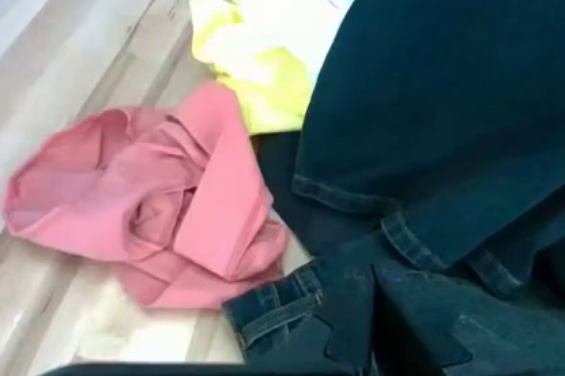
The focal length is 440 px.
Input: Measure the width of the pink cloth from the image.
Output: 6.1 in
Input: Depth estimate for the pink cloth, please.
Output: 12.8 in
